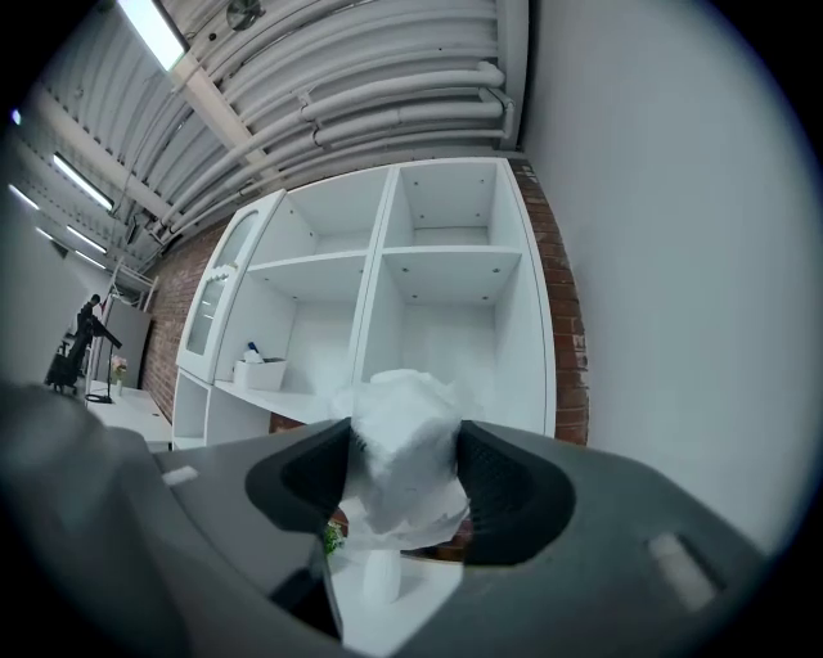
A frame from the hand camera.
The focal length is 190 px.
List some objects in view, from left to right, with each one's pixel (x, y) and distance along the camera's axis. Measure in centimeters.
white storage box: [268, 375], 43.1 cm
white shelf cabinet: [435, 266], 37.0 cm

